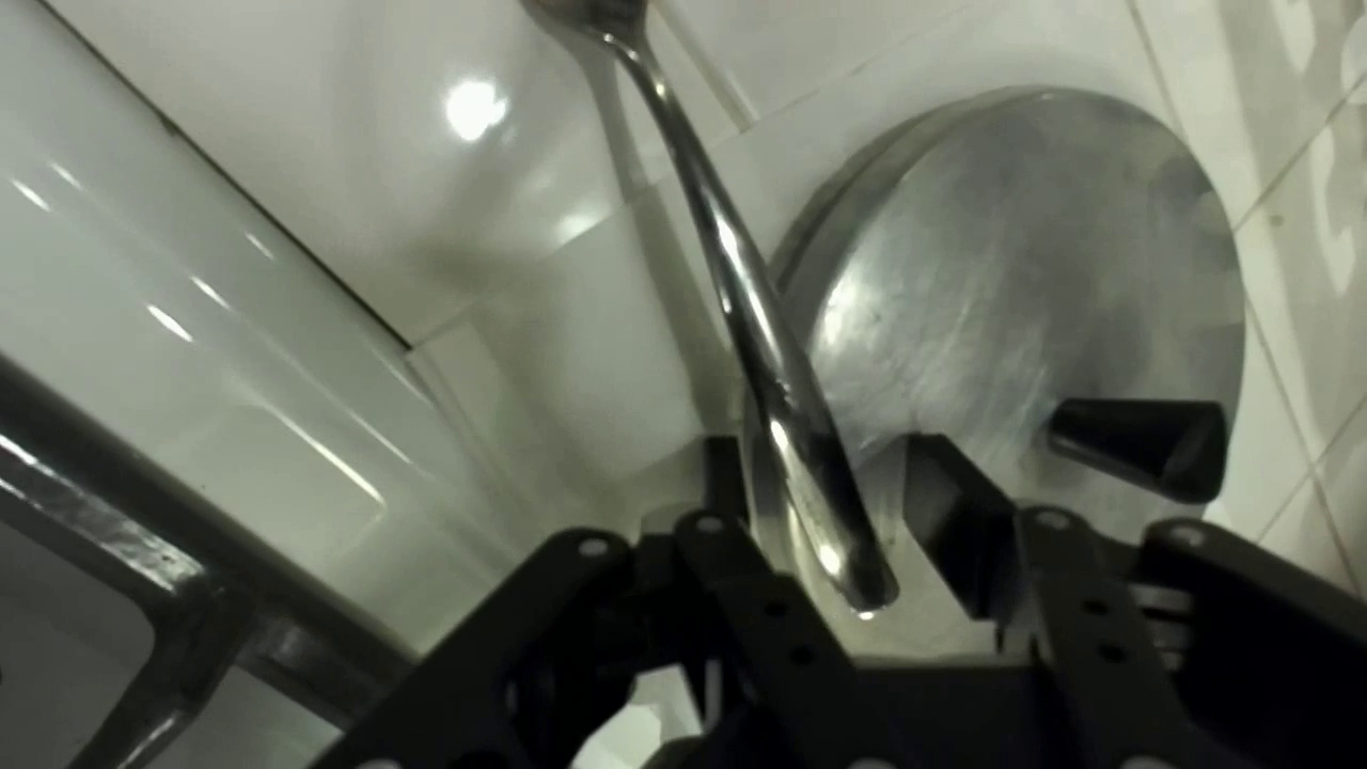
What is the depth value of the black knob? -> 16.9cm
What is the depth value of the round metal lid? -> 17.2cm
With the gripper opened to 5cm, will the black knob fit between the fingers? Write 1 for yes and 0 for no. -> 1
